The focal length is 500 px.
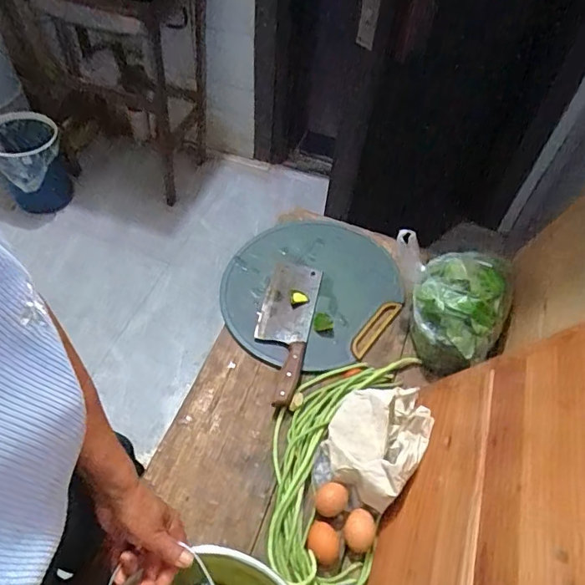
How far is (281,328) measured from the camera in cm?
87.5

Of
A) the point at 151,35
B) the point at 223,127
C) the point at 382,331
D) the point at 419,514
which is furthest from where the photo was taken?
the point at 223,127

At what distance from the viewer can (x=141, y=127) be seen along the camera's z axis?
1.897 metres

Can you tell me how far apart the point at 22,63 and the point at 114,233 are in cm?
77.9

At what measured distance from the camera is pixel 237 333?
0.872 m

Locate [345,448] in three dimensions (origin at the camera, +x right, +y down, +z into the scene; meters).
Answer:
(0.077, 0.226, 0.716)

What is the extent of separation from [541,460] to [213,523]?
436mm

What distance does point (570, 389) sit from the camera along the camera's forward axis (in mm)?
532

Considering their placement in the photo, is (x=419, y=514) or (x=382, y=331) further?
(x=382, y=331)

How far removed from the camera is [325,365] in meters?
0.842

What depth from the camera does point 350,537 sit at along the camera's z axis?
2.196ft

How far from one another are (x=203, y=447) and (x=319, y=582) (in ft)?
0.804

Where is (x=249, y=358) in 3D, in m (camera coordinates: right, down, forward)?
(-0.073, 0.112, 0.845)

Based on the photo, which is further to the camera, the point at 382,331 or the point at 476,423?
the point at 382,331

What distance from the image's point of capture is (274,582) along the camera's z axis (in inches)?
22.22

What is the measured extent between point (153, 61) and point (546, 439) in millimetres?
1732

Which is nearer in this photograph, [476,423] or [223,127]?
[476,423]

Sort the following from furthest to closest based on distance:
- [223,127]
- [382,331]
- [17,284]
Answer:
1. [223,127]
2. [382,331]
3. [17,284]

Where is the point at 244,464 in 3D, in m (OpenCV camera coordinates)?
(-0.073, 0.259, 0.748)

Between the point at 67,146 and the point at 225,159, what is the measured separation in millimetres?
625

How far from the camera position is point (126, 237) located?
5.824 ft

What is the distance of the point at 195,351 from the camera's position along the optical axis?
1458 millimetres

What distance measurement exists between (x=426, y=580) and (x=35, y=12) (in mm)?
2103
